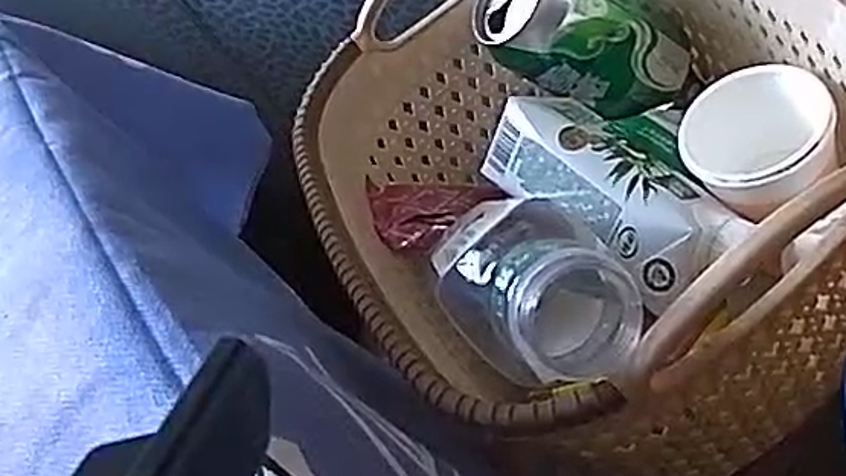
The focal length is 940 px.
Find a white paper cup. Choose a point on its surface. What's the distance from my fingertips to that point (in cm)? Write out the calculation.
Where the fingertips would meet: at (562, 366), depth ≈ 12.9 cm
White paper cup: at (755, 138), depth ≈ 40.8 cm
Ahead = object depth - fingertip depth = 40.8 - 12.9 = 27.9 cm
Right of the fingertips ≈ 8.7 cm
Down from the fingertips ≈ -2.4 cm
Straight-line distance = √(ahead² + right² + down²) = √(27.9² + 8.7² + (-2.4)²) = 29.3 cm
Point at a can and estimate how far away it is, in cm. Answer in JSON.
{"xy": [560, 22], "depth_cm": 45.9}
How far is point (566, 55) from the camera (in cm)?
47.1
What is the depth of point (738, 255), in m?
0.272
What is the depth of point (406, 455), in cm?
27.1
